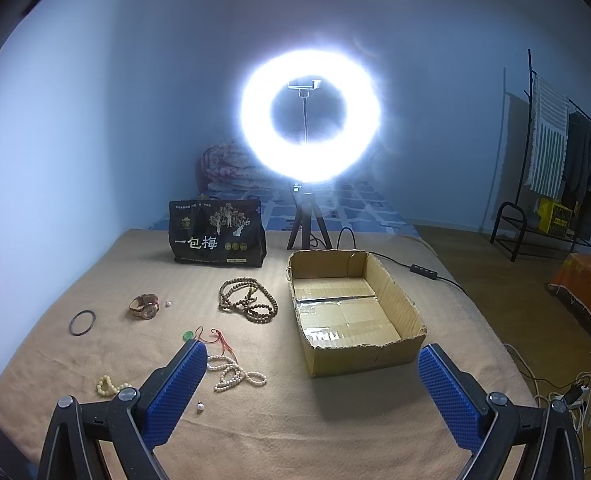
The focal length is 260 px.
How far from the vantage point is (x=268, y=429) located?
9.26 inches

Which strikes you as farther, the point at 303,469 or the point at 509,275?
the point at 509,275

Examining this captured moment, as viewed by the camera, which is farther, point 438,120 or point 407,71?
point 438,120

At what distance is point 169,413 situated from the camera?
0.212 feet

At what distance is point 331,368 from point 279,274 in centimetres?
28.7

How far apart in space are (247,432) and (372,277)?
0.369 meters

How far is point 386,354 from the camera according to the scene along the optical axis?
294 mm

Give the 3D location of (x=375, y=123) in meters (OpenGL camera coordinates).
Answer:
(0.156, 0.239, -0.458)

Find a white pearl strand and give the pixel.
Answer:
[234, 373]

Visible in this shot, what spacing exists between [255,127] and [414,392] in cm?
56.4

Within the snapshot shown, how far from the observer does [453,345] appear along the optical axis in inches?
13.55

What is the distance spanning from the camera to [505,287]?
1092 mm

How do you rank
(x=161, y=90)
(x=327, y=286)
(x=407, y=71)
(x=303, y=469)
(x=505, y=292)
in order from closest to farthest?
1. (x=303, y=469)
2. (x=327, y=286)
3. (x=161, y=90)
4. (x=505, y=292)
5. (x=407, y=71)

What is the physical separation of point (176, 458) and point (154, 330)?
0.780 ft

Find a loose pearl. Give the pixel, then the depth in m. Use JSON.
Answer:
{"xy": [201, 406], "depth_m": 0.254}

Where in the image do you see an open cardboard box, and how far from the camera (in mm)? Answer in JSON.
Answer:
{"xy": [352, 306], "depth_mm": 446}

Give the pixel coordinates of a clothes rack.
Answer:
(528, 131)

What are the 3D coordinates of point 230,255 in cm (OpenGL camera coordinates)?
(-15.1, -3.5, -57.6)

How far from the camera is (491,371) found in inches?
11.02

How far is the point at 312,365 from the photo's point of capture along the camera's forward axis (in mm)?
290

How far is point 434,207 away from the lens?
1857 mm
